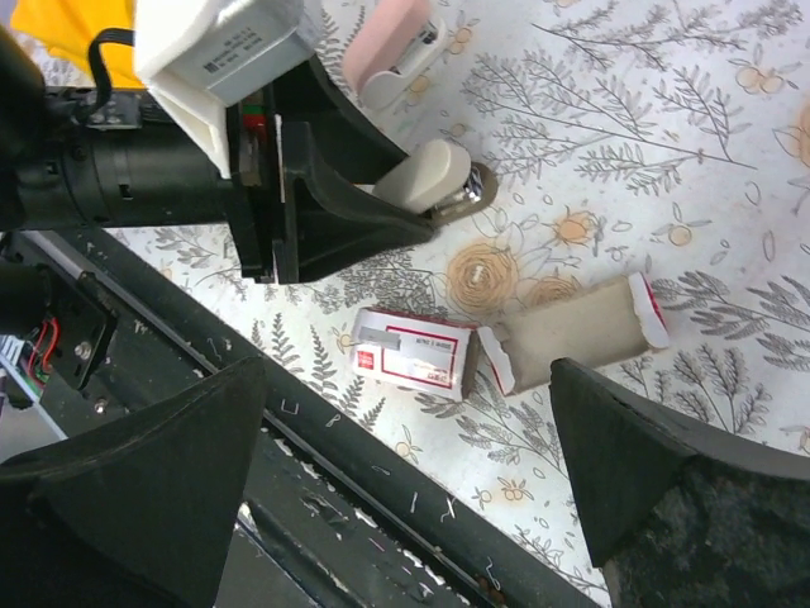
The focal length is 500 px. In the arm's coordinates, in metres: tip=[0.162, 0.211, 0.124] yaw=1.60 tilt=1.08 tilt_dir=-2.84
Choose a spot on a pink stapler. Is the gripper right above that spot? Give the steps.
Pink stapler: pixel (403, 37)
Where the gripper would land: (509, 374)
Offset right in the picture ≈ -0.049 m
Offset up in the picture ≈ 0.185 m
Picture right, in the arm's axes = (cos(yaw), sin(yaw)) = (cos(1.60), sin(1.60)) = (-0.029, 1.000)
Picture up, in the arm's axes = (-sin(yaw), cos(yaw)) = (-1.000, -0.029)
Move = offset right × picture right + offset up × picture up = -0.049 × (-0.029, 1.000) + 0.185 × (-1.000, -0.029) = (-0.184, -0.054) m
Target = tip + move = (0.162, 0.211) + (-0.184, -0.054) = (-0.022, 0.157) m
Length of the move = √((-0.184)² + (-0.054)²) = 0.192 m
Lined up (within 0.02 m)? 0.192 ≥ 0.02, so no
